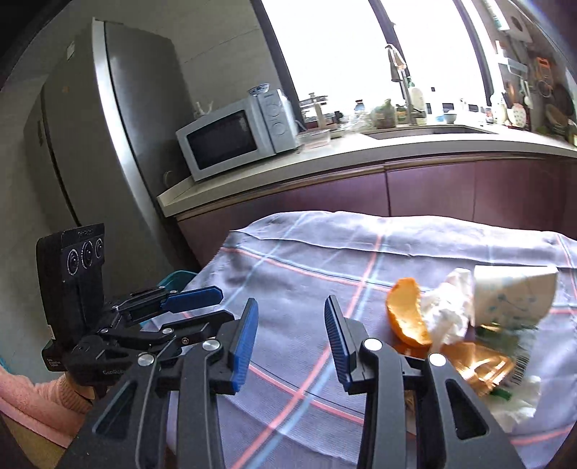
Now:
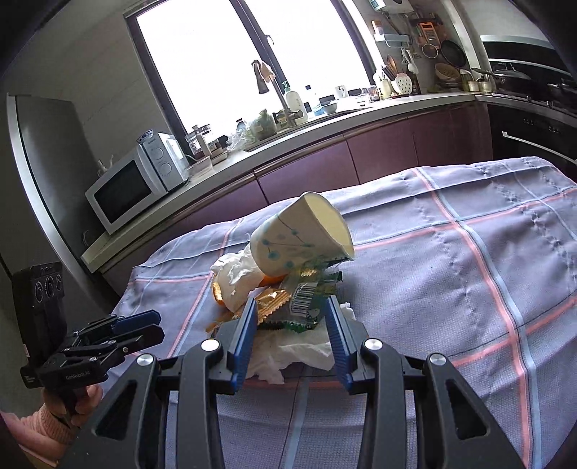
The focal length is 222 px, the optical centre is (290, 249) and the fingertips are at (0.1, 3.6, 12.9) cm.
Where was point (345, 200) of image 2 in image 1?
[507, 246]
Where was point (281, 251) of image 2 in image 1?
[499, 307]
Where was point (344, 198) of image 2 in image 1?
[505, 243]
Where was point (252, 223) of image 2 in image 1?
[413, 233]
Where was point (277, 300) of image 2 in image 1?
[503, 368]
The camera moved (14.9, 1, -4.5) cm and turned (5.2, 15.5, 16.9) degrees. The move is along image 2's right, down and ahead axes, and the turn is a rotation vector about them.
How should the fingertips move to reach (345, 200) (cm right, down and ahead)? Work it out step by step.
Same point in image 1: (507, 246)
Lens distortion: too large to triangulate
Depth ~ 31.8 cm
Right of the camera ~ 8.2 cm
Down from the camera ~ -7.5 cm
Offset = (right, down, depth) - fingertips = (8.2, -7.5, 31.8) - (0.1, 3.6, 12.9) = (8.1, -11.1, 18.9) cm
Between the fingers? no
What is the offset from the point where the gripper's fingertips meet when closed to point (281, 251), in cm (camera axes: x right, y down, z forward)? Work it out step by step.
Same point in image 1: (499, 307)
Lens distortion: too large to triangulate
Depth ~ 18.7 cm
Right of the camera = (x - centre x) * depth / focal length = (281 - 290) * 18.7 / 222 = -0.8 cm
Down from the camera = (y - centre y) * depth / focal length = (251 - 249) * 18.7 / 222 = 0.2 cm
Offset = (right, down, depth) - fingertips = (-0.8, 0.2, 18.7) - (0.1, 3.6, 12.9) = (-0.9, -3.4, 5.8) cm
Between the fingers? no
